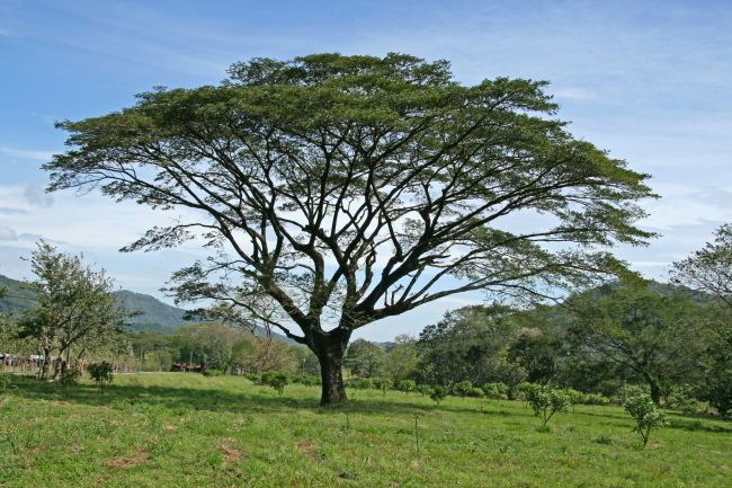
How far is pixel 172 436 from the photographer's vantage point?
11539 millimetres

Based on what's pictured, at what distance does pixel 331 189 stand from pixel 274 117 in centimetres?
624

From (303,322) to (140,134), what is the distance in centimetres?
848

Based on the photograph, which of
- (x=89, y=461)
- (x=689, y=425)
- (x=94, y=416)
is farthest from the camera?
(x=689, y=425)

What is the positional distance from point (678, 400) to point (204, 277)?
127 feet

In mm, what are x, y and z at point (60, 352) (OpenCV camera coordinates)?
(-13504, 4775, 26812)

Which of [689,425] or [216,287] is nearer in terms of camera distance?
[216,287]

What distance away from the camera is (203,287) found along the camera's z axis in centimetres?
2061

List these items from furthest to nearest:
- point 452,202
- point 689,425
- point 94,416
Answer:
1. point 689,425
2. point 452,202
3. point 94,416

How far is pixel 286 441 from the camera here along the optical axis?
40.9ft

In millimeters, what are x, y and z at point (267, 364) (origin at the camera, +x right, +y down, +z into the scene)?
(-10150, 12412, 62531)

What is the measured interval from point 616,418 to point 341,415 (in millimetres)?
16358

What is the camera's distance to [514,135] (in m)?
18.5

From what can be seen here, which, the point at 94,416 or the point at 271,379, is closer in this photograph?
the point at 94,416

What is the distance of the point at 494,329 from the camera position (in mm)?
58719

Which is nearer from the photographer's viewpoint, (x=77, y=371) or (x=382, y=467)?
(x=382, y=467)

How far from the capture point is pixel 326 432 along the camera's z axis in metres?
13.8

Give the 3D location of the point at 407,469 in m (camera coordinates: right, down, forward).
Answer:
(0.75, 4.13, 11.13)

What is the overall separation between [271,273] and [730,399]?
24.7m

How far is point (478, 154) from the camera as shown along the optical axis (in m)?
20.4

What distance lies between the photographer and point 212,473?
978 centimetres

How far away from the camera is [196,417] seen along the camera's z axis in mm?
14367

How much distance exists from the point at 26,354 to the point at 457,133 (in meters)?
48.0
